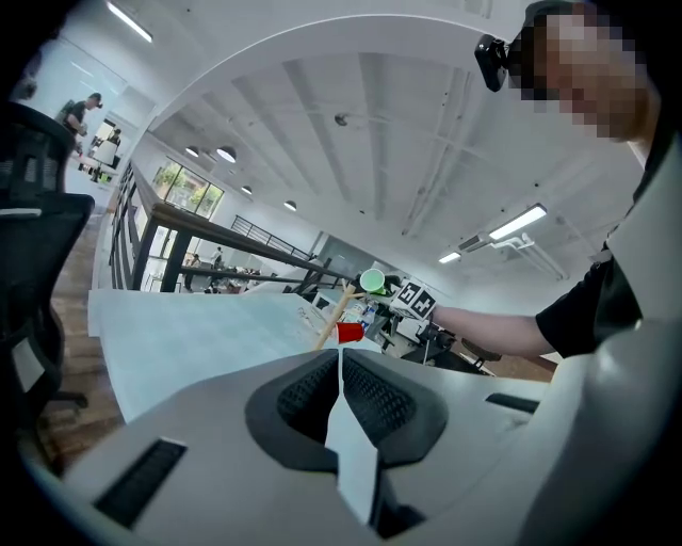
distant one of point (450, 211), point (473, 304) - Point (473, 304)
point (309, 343) depth (from camera) - 0.69 metres
line length point (309, 343) to point (473, 304) - 5.73 metres
point (377, 197) depth estimate - 4.81 metres
sensor-to-point (378, 218) distance - 6.03 metres
farther from lens, point (339, 193) or point (435, 180) - Point (339, 193)
point (435, 180) to point (339, 193) dist - 3.75 metres
point (377, 197) to point (378, 218) straight line - 1.29 metres
